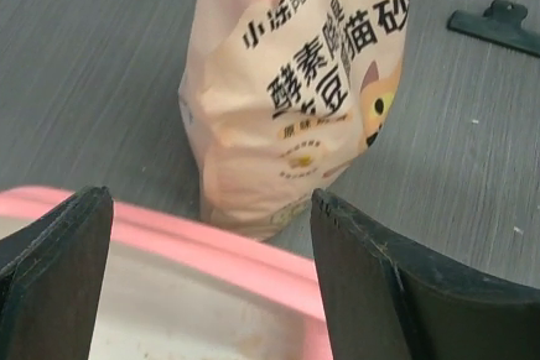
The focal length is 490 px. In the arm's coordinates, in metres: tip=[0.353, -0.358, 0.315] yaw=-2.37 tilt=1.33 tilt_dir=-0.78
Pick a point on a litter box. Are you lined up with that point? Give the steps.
Litter box: pixel (196, 239)
Where the gripper would land, going straight down: (241, 312)
Offset right in the picture: about -0.028 m
Offset up in the picture: about 0.039 m
Picture right, in the arm's axes = (cos(yaw), sin(yaw)) = (cos(-2.37), sin(-2.37)) = (-0.717, -0.697)
Picture up, in the arm's axes = (-sin(yaw), cos(yaw)) = (0.697, -0.717)
Move = offset right * picture right + offset up * picture up = -0.028 * (-0.717, -0.697) + 0.039 * (0.697, -0.717) = (0.047, -0.008) m
New position = tip + move = (0.353, -0.358) + (0.047, -0.008) = (0.400, -0.366) m
Distance to move = sqrt(0.047^2 + (-0.008)^2) = 0.048 m
Lined up (within 0.02 m)? 0.048 >= 0.02, so no
